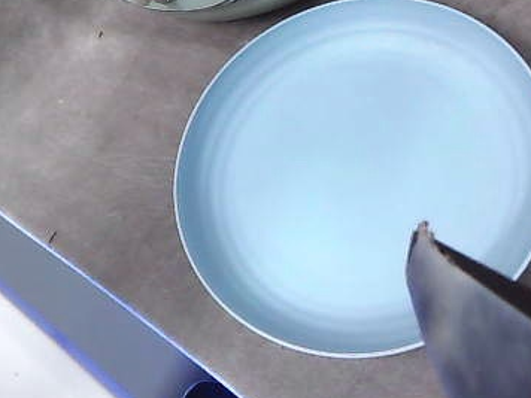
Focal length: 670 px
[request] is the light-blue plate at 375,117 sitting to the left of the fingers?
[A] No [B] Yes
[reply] A
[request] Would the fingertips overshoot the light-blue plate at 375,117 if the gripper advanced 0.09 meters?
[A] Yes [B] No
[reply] B
